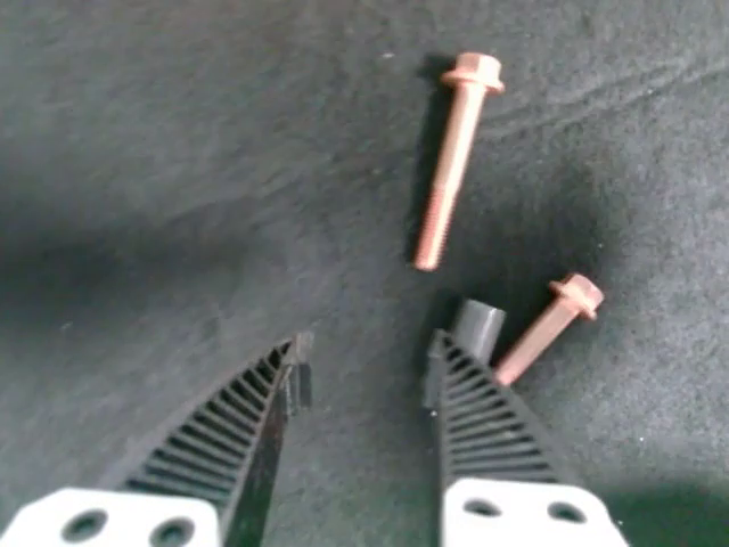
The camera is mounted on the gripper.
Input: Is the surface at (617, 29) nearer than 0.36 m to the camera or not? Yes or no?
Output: yes
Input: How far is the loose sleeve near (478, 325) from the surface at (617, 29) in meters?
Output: 0.11 m
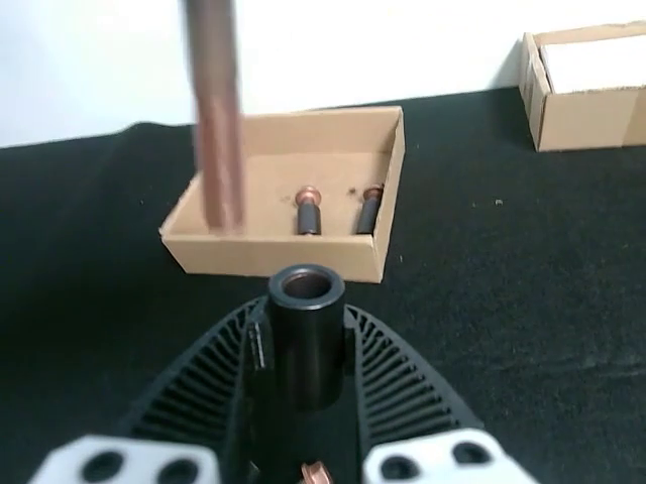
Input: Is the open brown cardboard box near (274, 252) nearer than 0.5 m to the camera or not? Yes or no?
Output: yes
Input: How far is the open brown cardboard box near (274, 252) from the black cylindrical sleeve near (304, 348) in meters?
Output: 0.20 m
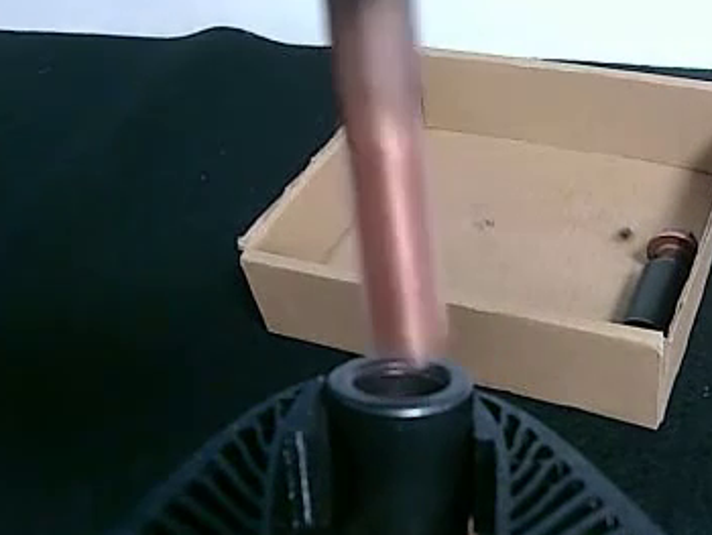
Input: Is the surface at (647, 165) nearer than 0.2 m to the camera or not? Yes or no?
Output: no
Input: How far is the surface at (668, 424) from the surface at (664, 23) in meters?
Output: 0.23 m
